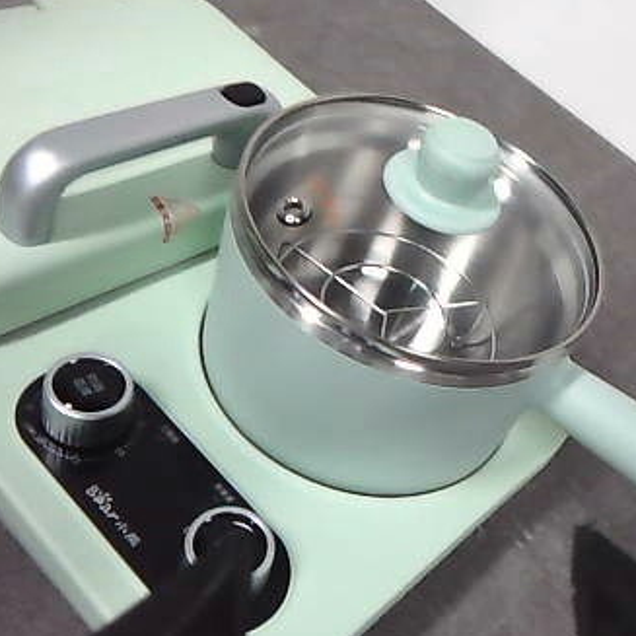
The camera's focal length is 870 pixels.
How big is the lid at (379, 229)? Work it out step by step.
Physical size ≈ 15.0 cm
Edge pixels: (240, 187), (599, 295)
Size in pixels = sqrt((599 - 240)^2 + (295 - 187)^2) = 375 px
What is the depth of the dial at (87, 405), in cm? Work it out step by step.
Physical size ≈ 3.7 cm
Edge pixels: (87, 354), (87, 448)
Size in pixels = 448 - 354 = 94 px
Distance from the camera = focal length * physical size / size in pixels = 870 * 3.7 / 94 = 34.2 cm
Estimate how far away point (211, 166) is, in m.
0.408
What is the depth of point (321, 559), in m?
0.343
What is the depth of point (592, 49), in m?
0.727
